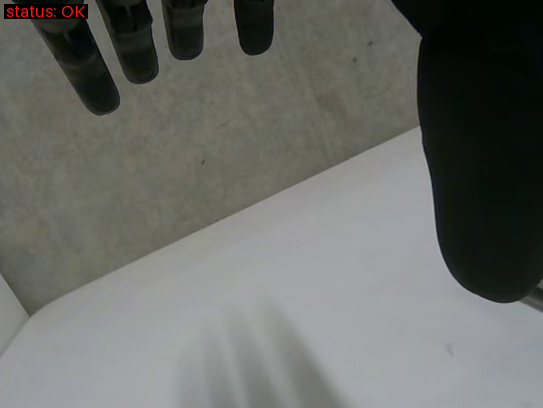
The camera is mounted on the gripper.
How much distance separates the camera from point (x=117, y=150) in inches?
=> 26.0in
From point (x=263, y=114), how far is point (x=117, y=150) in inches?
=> 9.5in
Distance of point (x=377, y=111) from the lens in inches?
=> 29.5in
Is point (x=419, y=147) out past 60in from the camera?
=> no
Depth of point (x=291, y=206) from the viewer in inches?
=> 24.9in
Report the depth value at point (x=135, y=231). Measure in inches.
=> 27.1in
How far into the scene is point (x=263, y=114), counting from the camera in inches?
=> 27.7in
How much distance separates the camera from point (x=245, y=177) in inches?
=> 28.1in
